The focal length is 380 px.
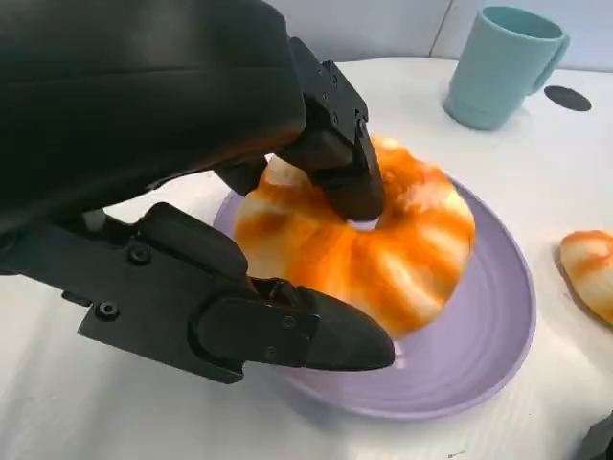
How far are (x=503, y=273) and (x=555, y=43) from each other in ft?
0.733

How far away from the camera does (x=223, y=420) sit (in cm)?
18.8

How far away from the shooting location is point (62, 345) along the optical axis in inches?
7.89

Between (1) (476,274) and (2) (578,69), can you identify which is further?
(2) (578,69)

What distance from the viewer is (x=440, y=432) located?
199 millimetres

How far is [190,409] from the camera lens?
18.9 cm

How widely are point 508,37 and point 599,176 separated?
0.557ft

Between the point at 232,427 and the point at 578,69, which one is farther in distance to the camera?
the point at 578,69

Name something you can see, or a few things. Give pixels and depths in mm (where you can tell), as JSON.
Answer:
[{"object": "plate", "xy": [479, 356], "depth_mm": 220}, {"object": "bread", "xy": [393, 244]}]

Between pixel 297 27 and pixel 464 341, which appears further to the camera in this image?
pixel 297 27

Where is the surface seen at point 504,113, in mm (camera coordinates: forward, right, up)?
(378, 194, 119)

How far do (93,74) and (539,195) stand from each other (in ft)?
1.219

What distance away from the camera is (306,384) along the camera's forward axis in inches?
7.21

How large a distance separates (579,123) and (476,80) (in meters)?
0.170

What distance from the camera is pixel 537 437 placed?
20.5cm

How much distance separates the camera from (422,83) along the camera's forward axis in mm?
435

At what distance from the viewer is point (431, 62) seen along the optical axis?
46.7 cm

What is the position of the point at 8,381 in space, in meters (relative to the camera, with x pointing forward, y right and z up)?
(0.186, -0.151, -0.075)
